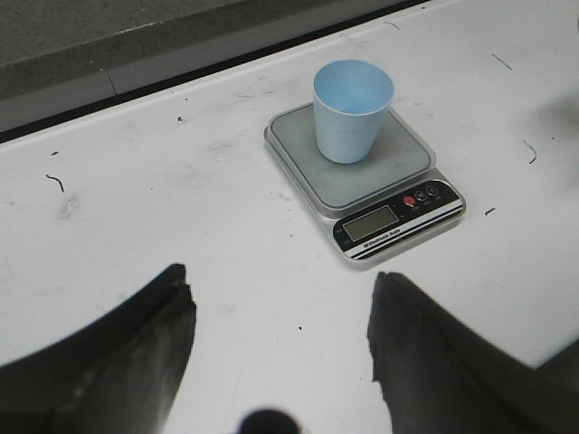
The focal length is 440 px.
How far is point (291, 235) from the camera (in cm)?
45.4
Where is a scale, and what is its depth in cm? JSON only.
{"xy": [378, 205], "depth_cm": 44.9}
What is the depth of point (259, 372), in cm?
37.6
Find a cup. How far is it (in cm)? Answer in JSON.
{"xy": [353, 89], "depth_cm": 44.8}
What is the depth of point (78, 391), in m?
0.063
